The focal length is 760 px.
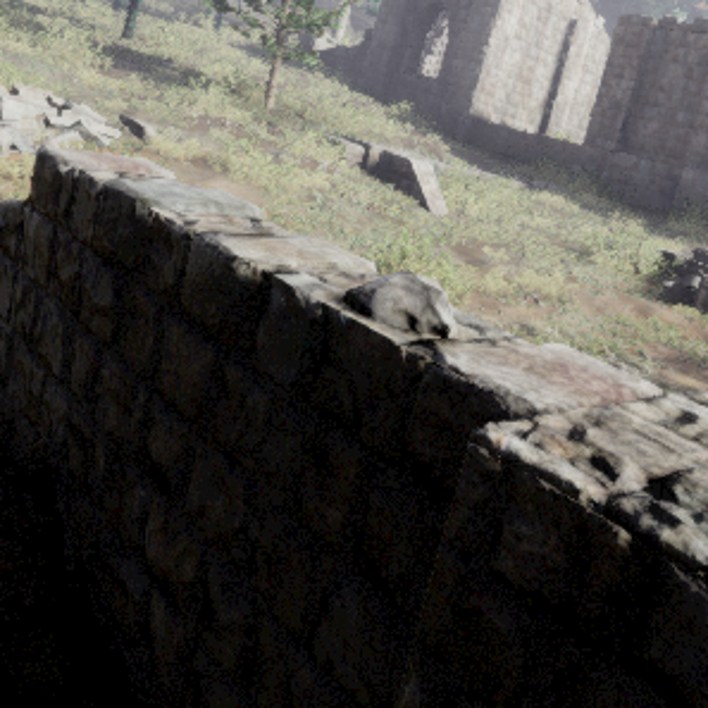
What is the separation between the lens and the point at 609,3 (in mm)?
71684

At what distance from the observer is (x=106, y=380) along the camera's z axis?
15.8ft

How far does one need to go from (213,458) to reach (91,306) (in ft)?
5.44

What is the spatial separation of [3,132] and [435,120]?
64.4 ft

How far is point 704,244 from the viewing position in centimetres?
1871

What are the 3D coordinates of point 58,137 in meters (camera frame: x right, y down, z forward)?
(-4.77, -3.61, 13.10)

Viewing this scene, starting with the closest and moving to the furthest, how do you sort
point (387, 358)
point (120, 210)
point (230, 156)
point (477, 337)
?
point (387, 358), point (477, 337), point (120, 210), point (230, 156)

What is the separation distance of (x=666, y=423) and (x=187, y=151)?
12.7m

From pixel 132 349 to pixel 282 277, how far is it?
148cm

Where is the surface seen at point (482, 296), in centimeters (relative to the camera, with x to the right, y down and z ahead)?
(213, -96, 1229)

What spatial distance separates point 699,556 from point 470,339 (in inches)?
62.0

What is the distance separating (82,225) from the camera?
5.10 m

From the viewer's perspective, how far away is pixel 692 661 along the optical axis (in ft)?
5.26

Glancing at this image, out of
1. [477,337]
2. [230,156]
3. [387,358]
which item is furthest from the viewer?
[230,156]

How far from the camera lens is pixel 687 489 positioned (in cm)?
191

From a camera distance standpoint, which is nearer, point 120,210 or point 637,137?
point 120,210

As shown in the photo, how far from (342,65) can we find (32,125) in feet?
70.3

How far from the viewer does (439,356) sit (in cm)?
271

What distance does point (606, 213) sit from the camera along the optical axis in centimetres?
2076

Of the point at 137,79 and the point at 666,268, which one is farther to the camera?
the point at 137,79

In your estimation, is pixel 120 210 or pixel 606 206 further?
pixel 606 206

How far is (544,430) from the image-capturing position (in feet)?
6.99

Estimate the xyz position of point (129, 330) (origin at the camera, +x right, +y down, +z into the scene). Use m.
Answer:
(-1.25, -0.15, 4.58)
